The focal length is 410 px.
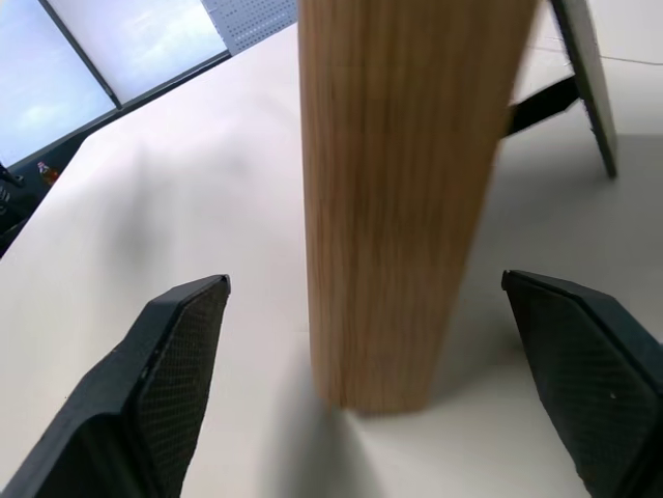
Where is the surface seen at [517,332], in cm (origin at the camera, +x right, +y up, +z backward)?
(4.6, -2.0, -9.7)

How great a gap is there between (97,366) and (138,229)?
234mm

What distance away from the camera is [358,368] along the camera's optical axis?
93 mm

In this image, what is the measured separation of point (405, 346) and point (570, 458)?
0.038 metres

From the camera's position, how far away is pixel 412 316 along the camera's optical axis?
0.084 meters

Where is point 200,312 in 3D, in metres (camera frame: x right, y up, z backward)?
(-0.025, -0.013, -0.081)

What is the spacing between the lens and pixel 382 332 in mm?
86

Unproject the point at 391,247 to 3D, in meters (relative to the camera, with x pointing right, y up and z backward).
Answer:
(0.012, 0.000, -0.075)

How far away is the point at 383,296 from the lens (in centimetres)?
8.1

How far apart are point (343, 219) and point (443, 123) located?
24 millimetres

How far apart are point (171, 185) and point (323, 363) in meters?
0.251

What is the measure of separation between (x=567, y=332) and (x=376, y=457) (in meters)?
0.052

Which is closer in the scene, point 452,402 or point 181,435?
point 181,435

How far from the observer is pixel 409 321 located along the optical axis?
84mm

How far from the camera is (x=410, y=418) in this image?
99 millimetres

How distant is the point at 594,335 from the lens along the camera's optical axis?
67 millimetres

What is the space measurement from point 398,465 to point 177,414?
53mm

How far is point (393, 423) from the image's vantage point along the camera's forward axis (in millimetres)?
101

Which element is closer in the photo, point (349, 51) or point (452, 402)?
point (349, 51)

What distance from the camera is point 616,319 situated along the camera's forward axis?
0.221ft

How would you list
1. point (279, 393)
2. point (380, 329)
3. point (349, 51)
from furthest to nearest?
point (279, 393), point (380, 329), point (349, 51)

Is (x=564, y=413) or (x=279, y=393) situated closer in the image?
(x=564, y=413)

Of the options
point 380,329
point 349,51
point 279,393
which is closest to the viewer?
point 349,51
